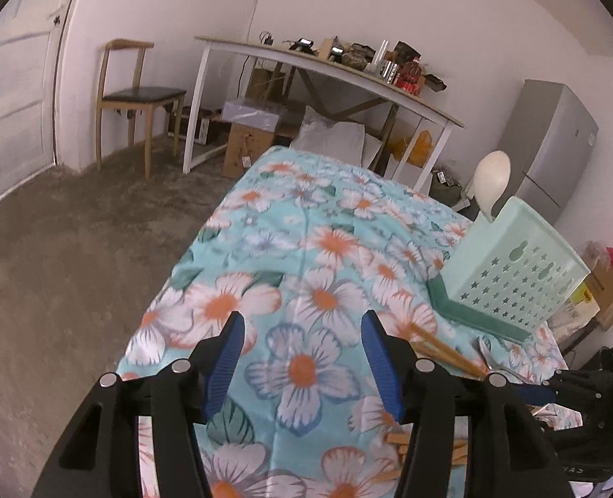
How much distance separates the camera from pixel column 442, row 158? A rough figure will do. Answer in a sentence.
The depth of pixel column 442, row 158 is 1994 mm.
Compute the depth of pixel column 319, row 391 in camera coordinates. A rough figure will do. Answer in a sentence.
The distance between the lens and pixel column 319, row 391 is 134 mm.
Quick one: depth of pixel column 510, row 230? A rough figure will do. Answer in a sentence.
The camera depth at pixel column 510, row 230 is 176 mm.
